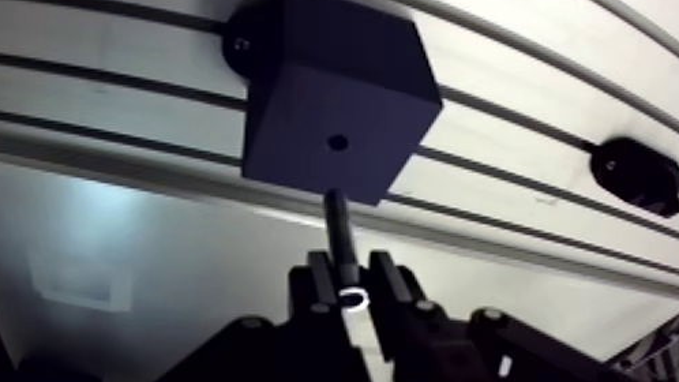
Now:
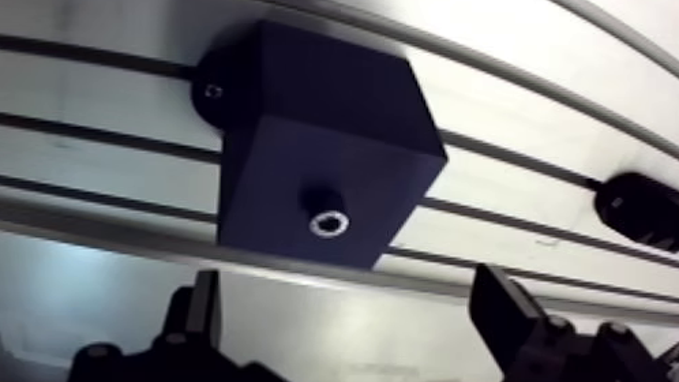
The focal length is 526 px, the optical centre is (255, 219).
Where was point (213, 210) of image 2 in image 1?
[237, 153]
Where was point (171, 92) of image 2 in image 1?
[203, 44]
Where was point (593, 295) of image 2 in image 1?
[592, 257]
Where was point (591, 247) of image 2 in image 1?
[589, 209]
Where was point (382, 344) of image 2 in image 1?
hidden
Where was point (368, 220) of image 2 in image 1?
[373, 162]
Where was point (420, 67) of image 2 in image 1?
[425, 29]
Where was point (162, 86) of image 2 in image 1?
[196, 39]
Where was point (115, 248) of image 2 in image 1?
[146, 188]
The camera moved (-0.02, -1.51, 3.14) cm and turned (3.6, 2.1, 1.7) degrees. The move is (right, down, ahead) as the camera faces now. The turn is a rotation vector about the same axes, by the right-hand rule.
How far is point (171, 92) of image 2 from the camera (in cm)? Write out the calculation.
Same point in image 1: (203, 44)
Lens distortion: too large to triangulate
Estimated depth ≈ 25.0 cm
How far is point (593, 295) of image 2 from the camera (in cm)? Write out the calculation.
Same point in image 1: (592, 257)
Lens distortion: too large to triangulate
Estimated depth ≈ 40.0 cm
